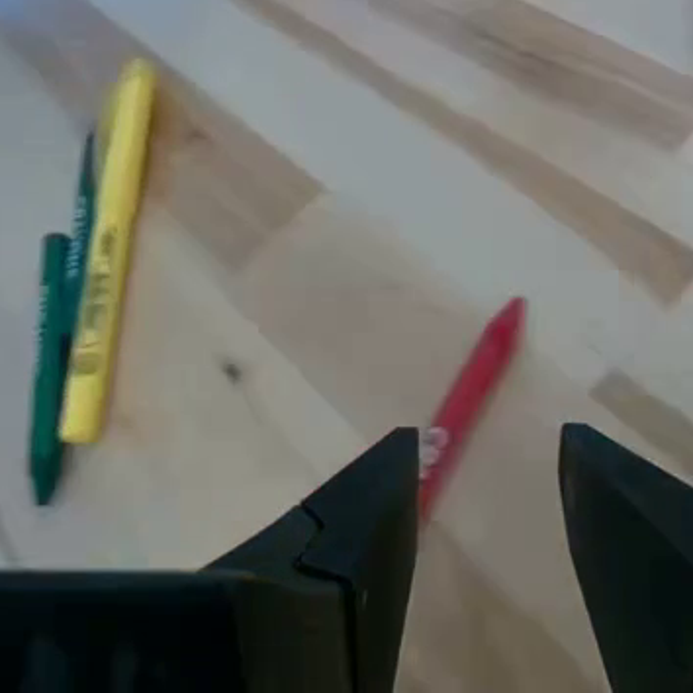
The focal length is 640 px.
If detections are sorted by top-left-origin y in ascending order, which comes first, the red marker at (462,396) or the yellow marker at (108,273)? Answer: the yellow marker
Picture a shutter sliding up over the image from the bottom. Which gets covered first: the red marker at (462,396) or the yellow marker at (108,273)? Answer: the red marker
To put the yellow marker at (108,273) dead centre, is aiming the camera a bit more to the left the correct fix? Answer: yes
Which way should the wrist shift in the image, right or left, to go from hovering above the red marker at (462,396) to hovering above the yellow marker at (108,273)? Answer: left
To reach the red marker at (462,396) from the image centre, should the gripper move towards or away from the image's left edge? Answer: away from
